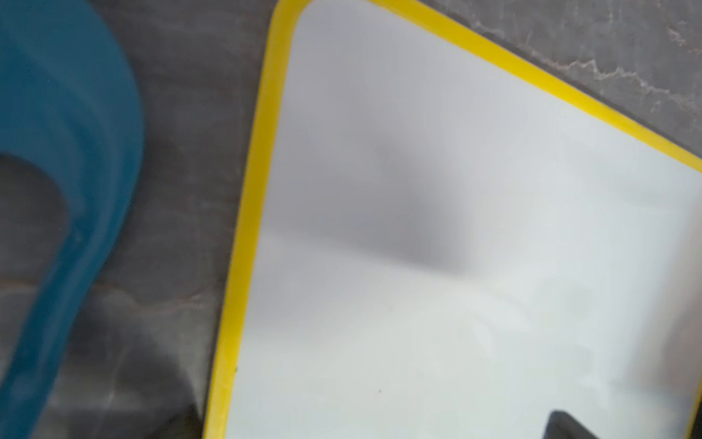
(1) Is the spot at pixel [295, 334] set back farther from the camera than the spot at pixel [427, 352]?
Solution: no
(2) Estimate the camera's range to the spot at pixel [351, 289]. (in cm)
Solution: 10.8
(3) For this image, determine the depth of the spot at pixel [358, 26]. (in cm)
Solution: 9.8
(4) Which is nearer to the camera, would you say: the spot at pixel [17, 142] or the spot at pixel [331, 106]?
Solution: spot at pixel [17, 142]
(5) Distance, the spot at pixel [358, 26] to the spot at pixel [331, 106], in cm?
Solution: 2.2
